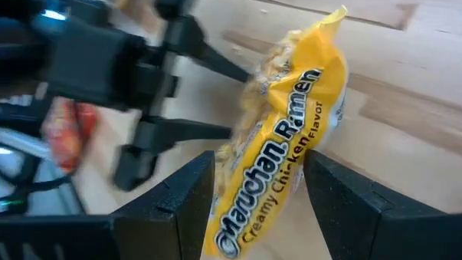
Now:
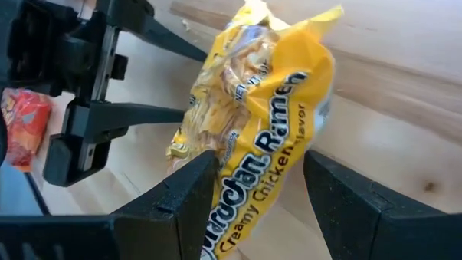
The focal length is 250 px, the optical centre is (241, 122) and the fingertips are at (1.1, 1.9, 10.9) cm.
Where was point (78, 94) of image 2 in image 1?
[145, 112]
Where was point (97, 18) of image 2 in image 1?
[164, 46]
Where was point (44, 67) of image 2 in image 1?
[124, 89]
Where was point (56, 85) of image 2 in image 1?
[126, 103]
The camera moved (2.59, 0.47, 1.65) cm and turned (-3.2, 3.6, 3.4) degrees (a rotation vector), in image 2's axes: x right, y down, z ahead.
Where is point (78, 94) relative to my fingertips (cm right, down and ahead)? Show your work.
In image 1: (145, 112)
Lens distortion: small
Corrected for the turn = (145, 112) rotated by (3.2, -3.6, -3.4) degrees = (125, 104)
Parallax in x = 125 - 78 = 47 px
Pixels from centre = 125 - 241 = -116 px
Depth = (focal length · move right - pixels from centre · move ahead) / parallax = (250 · 2.59 - (-116) · 1.65) / 47 = (647.5 - (-191.4)) / 47 = 838.9 / 47 = 17.8 cm
Right of the camera = (x - centre x) · depth / focal length = (78 - 241) · 17.8 / 250 = -11.6 cm
Down from the camera = (y - centre y) · depth / focal length = (94 - 122) · 17.8 / 250 = -2.0 cm
Offset = (right, down, depth) - fingertips = (-11.6, -2.0, 17.8) - (1.1, 1.9, 10.9) = (-12.7, -3.9, 6.9) cm
Would the fingertips close on that exact spot? no
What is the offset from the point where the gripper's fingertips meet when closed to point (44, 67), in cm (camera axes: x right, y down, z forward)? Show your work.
In image 1: (124, 89)
Lens distortion: small
Corrected for the turn = (124, 89) rotated by (3.2, -3.6, -3.4) degrees = (101, 81)
Parallax in x = 101 - 44 = 57 px
Pixels from centre = 101 - 241 = -140 px
Depth = (focal length · move right - pixels from centre · move ahead) / parallax = (250 · 2.59 - (-140) · 1.65) / 57 = (647.5 - (-231)) / 57 = 878.5 / 57 = 15.4 cm
Right of the camera ≈ -12.4 cm
Down from the camera ≈ -3.5 cm
Offset = (right, down, depth) - fingertips = (-12.4, -3.5, 15.4) - (1.1, 1.9, 10.9) = (-13.5, -5.4, 4.5) cm
Would the fingertips close on that exact spot? no
